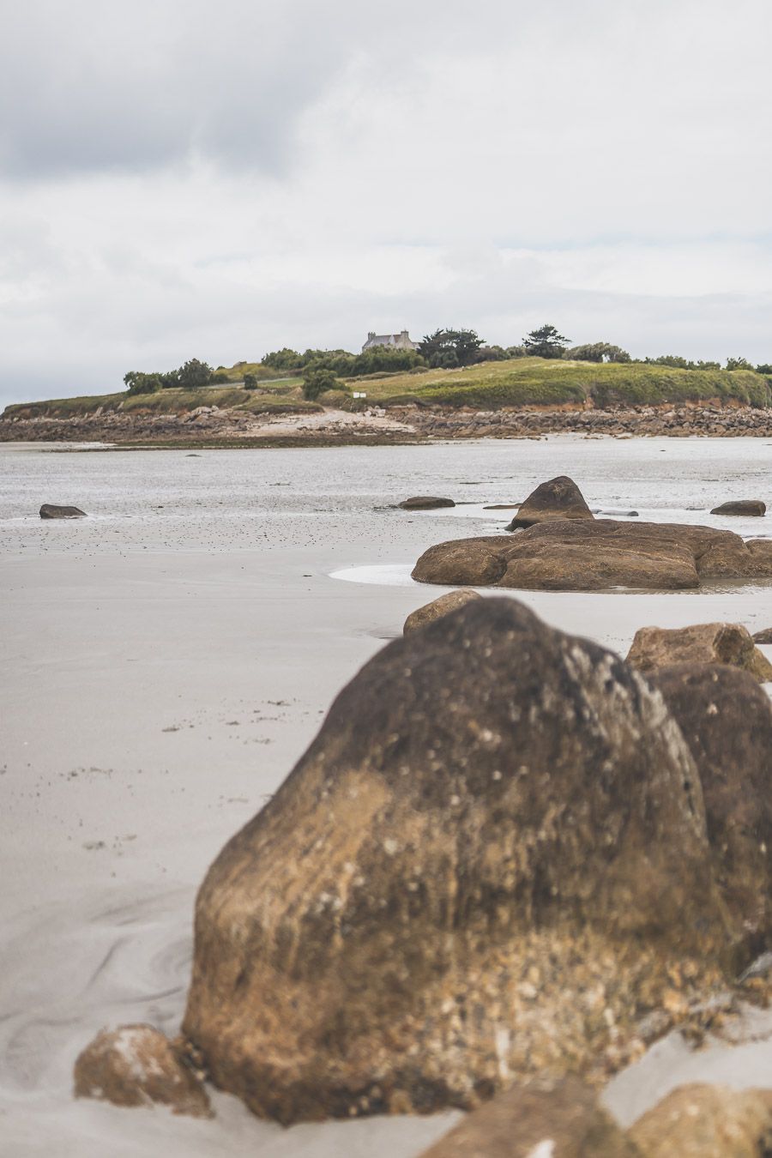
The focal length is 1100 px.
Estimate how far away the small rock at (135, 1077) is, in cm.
236.3
